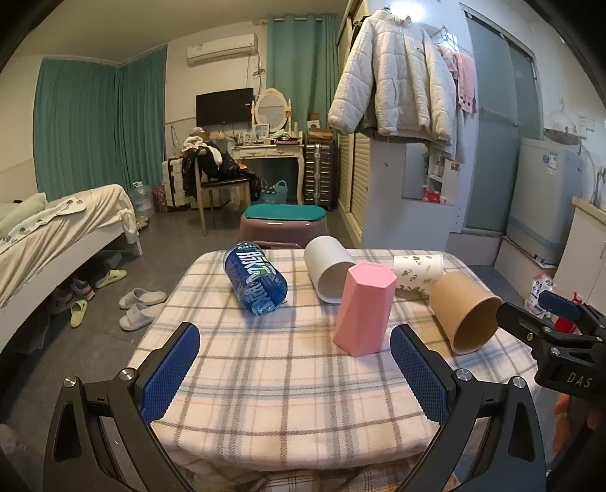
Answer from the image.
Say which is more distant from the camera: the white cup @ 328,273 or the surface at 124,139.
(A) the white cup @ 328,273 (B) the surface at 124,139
(B) the surface at 124,139
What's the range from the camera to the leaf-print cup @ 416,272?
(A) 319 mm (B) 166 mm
(A) 319 mm
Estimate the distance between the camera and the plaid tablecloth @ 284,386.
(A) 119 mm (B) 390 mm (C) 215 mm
(C) 215 mm
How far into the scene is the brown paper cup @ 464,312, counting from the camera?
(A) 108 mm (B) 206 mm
(B) 206 mm
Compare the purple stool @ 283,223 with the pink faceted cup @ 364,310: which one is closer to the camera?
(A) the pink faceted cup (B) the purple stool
(A) the pink faceted cup
